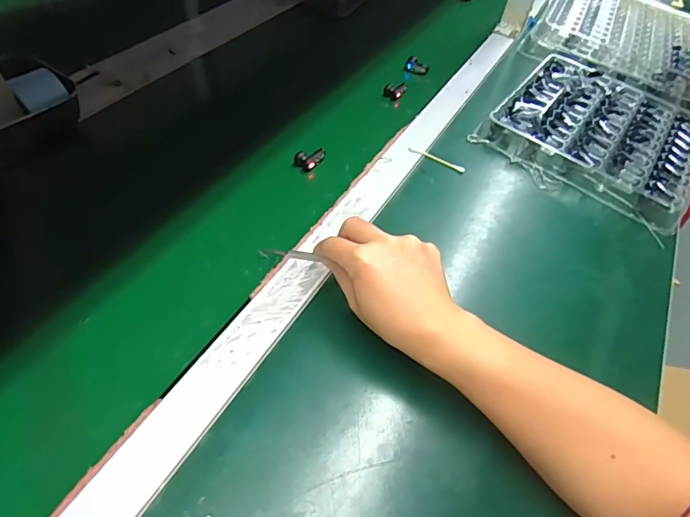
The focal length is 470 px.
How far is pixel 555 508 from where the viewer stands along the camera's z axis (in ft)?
1.03

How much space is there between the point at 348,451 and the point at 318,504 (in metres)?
0.04

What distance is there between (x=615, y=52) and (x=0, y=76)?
777mm

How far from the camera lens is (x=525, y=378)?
316 millimetres

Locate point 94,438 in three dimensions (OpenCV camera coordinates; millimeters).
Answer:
(-182, 131, 343)

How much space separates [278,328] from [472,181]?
28.9 cm

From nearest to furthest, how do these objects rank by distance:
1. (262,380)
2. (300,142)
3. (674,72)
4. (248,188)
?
1. (262,380)
2. (248,188)
3. (300,142)
4. (674,72)

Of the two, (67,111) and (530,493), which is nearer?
(530,493)

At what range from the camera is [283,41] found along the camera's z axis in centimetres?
93.2

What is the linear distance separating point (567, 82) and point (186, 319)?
0.58m

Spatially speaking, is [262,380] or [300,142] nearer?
[262,380]

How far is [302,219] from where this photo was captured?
47.5cm

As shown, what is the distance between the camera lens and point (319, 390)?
36.0cm

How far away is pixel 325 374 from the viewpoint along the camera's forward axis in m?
0.37

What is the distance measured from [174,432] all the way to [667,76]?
0.78 m

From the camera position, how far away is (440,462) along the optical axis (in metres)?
0.33

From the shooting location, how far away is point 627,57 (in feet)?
2.24

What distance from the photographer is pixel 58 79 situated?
1.561 feet

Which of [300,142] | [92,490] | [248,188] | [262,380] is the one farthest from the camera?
[300,142]

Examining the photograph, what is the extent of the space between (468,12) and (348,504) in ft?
2.68

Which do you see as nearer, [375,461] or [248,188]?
[375,461]

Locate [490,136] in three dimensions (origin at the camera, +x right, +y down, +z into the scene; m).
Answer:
(0.184, -0.154, 0.583)

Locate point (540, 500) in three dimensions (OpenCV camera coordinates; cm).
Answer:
(13.4, 16.6, 31.5)
